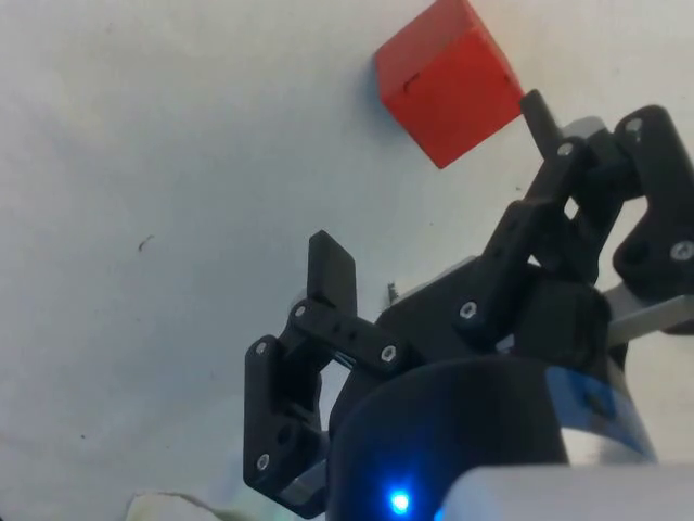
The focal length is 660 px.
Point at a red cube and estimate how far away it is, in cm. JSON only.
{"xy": [449, 83], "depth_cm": 28.7}
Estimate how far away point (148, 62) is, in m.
0.330
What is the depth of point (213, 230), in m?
0.400
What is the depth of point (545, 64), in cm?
33.5
